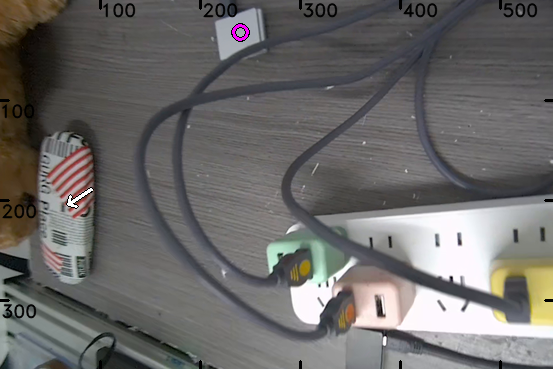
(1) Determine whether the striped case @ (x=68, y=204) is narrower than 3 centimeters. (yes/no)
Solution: No.
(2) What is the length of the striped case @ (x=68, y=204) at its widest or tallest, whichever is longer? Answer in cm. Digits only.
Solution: 16.2
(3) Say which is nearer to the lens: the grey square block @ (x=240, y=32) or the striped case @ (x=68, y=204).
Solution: grey square block
